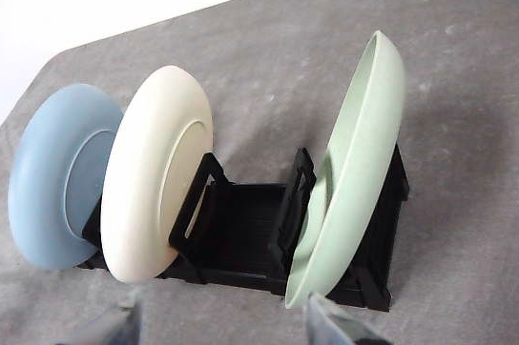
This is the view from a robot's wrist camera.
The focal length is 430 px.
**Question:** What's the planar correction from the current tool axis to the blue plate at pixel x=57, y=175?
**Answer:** left 152mm, down 31mm

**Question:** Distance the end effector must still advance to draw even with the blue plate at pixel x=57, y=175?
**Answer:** 266mm

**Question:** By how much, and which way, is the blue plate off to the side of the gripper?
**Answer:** left 152mm

